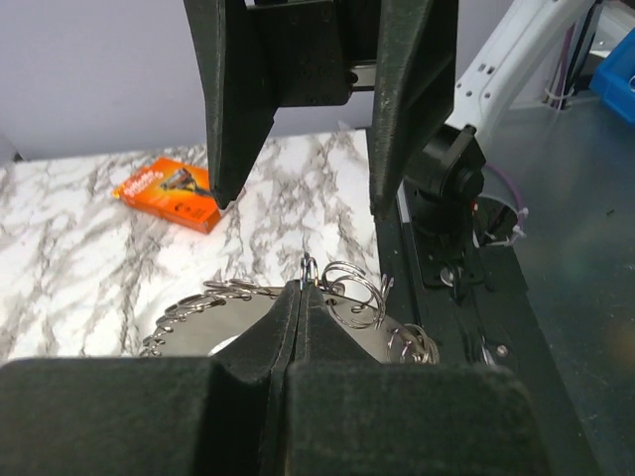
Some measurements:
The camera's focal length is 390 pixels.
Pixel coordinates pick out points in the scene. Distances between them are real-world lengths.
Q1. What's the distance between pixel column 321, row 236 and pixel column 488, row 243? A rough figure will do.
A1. ~21 cm

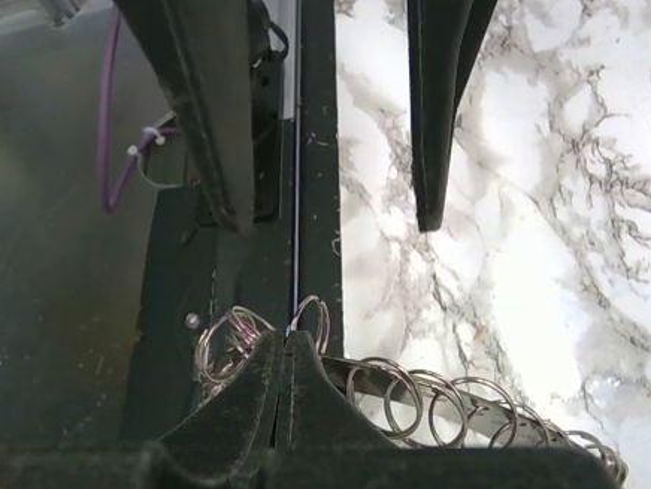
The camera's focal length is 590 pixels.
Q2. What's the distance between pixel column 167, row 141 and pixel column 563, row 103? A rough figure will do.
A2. ~35 cm

